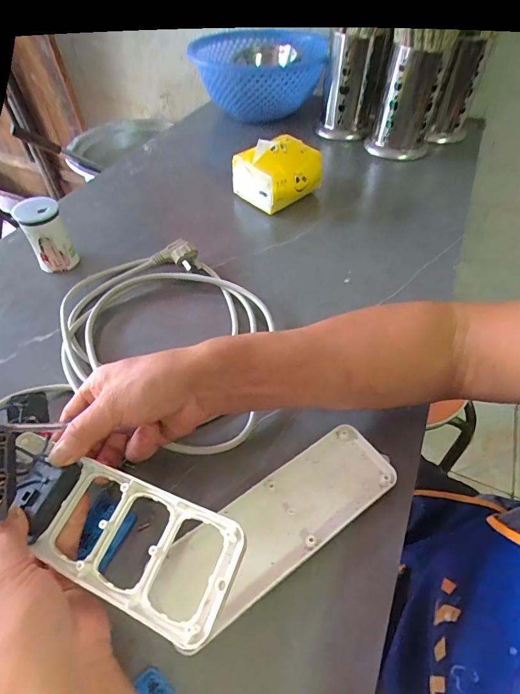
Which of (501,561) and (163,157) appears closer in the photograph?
(501,561)

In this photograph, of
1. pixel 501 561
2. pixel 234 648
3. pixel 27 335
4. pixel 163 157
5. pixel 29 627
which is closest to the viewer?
pixel 29 627

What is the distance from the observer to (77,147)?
97.2 centimetres

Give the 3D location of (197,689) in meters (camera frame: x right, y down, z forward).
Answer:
(-0.039, 0.216, 0.244)

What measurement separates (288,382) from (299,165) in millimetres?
410

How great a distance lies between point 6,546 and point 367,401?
10.38 inches

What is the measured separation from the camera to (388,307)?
1.041ft

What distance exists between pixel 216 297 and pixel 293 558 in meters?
0.297

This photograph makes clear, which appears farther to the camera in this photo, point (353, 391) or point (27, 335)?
point (27, 335)

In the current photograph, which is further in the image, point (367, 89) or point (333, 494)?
point (367, 89)

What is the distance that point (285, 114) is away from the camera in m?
0.778

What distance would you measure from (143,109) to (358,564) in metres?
1.258

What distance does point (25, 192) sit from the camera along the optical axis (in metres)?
1.410

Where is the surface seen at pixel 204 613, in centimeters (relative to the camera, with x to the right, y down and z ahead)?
(-3.2, 15.3, 22.3)

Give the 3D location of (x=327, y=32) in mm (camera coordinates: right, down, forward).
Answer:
(122, -567, 698)

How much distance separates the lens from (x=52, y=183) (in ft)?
4.192

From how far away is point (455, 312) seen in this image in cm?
30.4

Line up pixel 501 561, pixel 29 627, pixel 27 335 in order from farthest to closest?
1. pixel 27 335
2. pixel 501 561
3. pixel 29 627

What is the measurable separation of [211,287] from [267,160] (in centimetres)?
21.3

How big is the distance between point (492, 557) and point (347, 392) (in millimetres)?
188

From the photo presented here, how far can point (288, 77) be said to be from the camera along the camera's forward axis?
27.54 inches

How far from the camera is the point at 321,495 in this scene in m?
0.322

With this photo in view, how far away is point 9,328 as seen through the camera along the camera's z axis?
0.432 meters
